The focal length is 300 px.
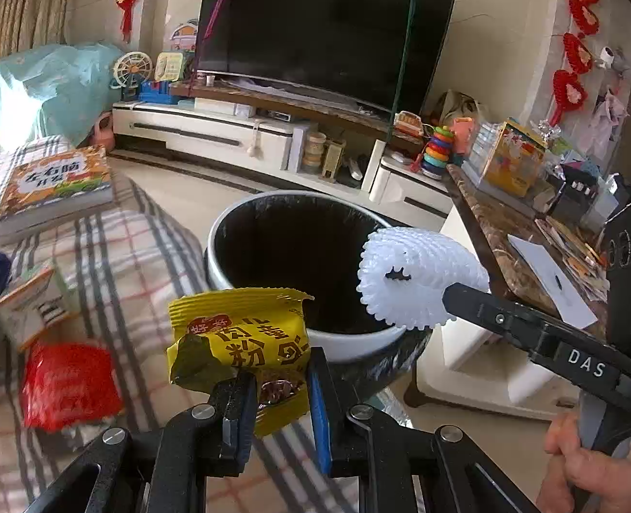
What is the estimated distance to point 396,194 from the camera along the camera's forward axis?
1.271 meters

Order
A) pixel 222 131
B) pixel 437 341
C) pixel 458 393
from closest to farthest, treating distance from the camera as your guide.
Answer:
1. pixel 458 393
2. pixel 437 341
3. pixel 222 131

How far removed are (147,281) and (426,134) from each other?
1.314 meters

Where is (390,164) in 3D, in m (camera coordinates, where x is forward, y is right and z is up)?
(1.233, 0.330, 0.403)

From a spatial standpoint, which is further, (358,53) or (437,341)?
(358,53)

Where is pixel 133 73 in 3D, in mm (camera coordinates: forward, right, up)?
(1284, -1031, 1135)

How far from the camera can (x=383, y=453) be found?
0.196ft

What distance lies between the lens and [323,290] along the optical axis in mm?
370

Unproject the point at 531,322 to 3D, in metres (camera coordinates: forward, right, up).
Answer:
(0.113, 0.105, -0.028)

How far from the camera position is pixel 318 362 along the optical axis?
0.104 meters

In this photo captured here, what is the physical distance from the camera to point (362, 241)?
34.3 cm

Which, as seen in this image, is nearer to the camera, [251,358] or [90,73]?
[251,358]

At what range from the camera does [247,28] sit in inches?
44.95

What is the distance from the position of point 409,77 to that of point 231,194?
98.6 cm

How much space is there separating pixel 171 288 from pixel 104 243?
94 mm

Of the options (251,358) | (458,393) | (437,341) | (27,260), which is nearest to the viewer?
(251,358)

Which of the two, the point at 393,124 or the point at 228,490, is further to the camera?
the point at 393,124

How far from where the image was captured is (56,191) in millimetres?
243

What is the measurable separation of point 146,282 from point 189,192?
3.948 feet

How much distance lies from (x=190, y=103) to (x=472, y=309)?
162.5 cm

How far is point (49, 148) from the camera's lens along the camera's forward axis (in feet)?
1.208

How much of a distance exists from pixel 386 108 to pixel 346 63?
0.904 ft

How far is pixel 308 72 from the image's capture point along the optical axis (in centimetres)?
123.6
